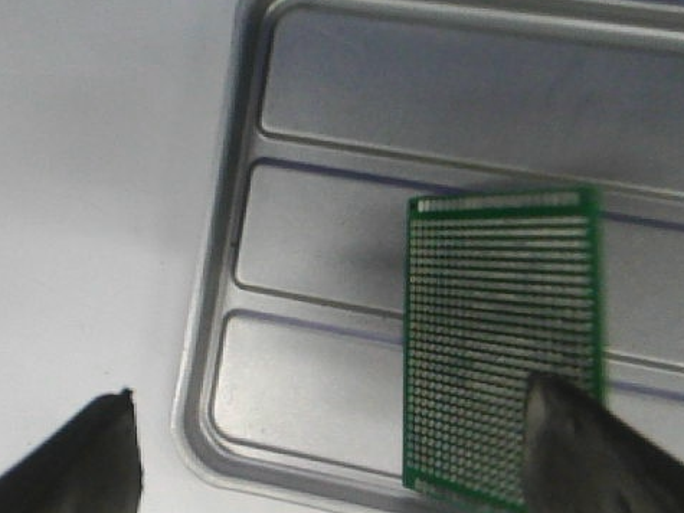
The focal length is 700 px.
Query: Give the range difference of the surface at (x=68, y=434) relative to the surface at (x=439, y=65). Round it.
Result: My estimate is -9 centimetres.
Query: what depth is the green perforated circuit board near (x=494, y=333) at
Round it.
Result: Roughly 18 centimetres from the viewpoint.
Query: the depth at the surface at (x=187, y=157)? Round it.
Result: Its depth is about 20 centimetres.
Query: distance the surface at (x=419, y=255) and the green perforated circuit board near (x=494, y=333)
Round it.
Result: Looks like 3 centimetres.
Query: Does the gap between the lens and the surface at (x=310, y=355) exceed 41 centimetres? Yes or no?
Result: No.
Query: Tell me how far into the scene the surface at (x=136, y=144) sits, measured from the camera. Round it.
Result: Close to 20 centimetres.
